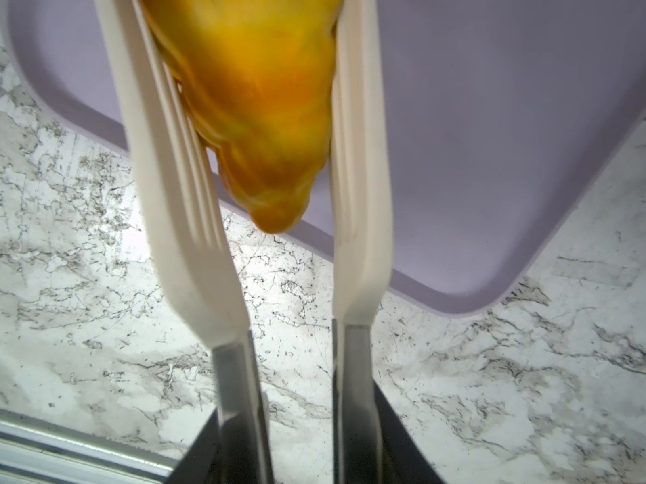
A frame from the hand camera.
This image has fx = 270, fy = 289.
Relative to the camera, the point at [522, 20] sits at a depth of 12.8cm.
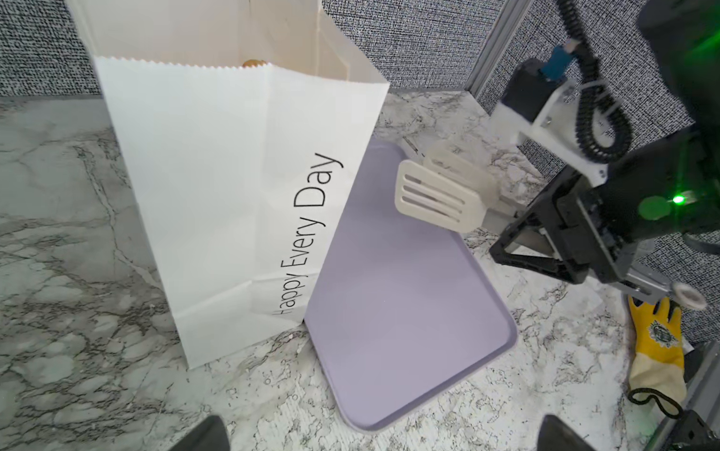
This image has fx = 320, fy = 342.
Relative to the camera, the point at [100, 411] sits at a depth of 26.6cm.
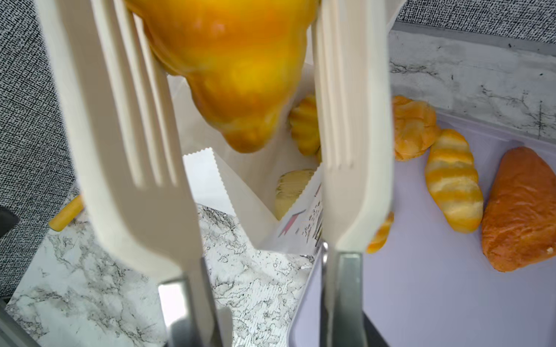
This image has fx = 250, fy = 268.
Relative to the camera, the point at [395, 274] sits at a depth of 33.3cm.
